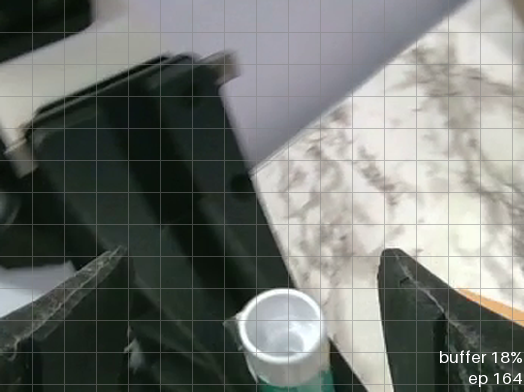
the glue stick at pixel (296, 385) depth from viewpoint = 0.143 meters
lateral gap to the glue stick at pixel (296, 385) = 0.010 meters to the right
